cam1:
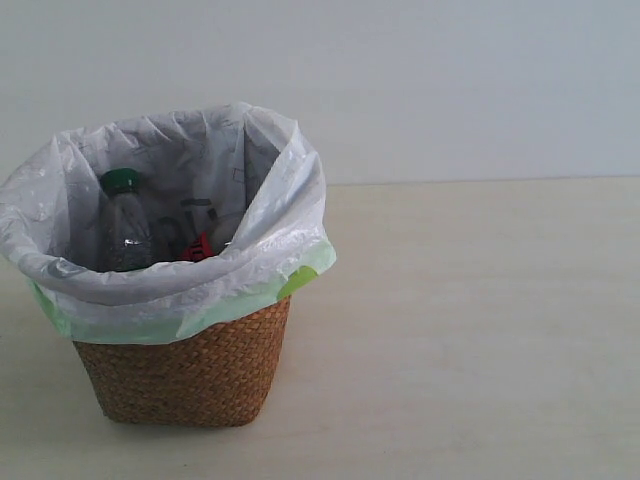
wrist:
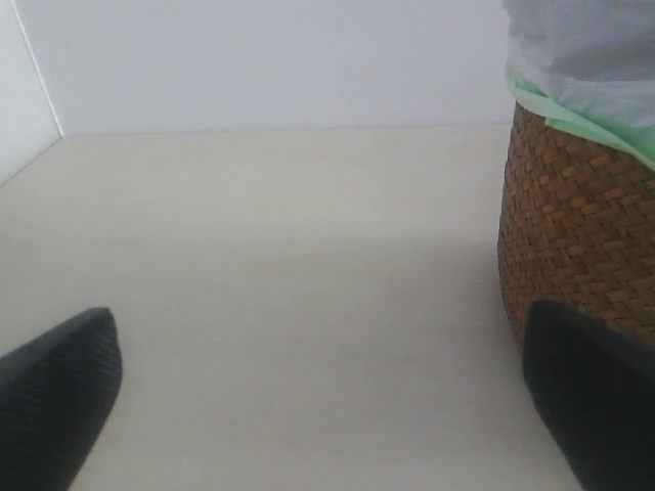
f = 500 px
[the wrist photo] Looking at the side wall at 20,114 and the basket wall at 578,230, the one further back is the side wall.
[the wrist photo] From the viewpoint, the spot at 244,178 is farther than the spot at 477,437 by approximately 29.2cm.
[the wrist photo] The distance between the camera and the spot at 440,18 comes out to 60.4cm.
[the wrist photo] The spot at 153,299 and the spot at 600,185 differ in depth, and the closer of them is the spot at 600,185.
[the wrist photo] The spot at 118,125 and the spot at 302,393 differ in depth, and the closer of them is the spot at 302,393.
